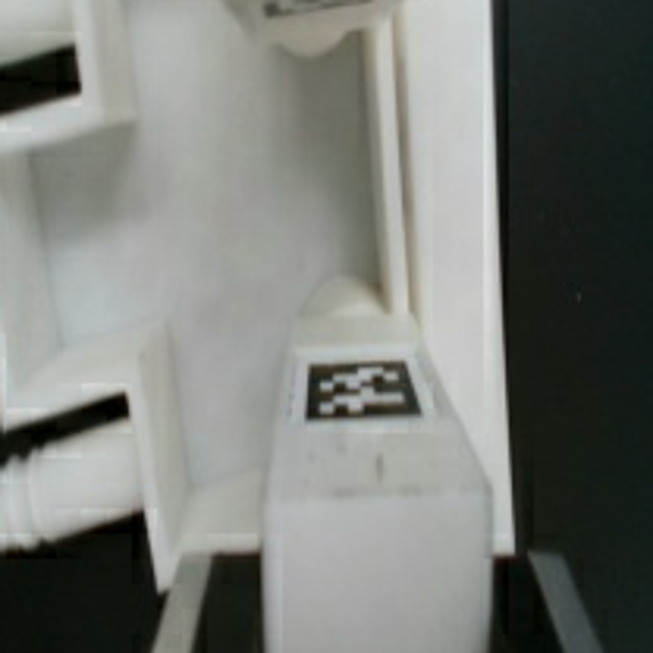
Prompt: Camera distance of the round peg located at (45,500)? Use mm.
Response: Approximately 137 millimeters

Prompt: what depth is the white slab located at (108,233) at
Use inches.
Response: Approximately 5.7 inches

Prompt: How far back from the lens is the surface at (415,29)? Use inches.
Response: Approximately 4.6 inches

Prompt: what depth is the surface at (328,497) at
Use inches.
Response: Approximately 2.5 inches

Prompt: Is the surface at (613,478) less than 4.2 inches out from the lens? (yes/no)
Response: No

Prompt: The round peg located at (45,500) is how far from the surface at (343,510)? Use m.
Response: Approximately 0.108 meters

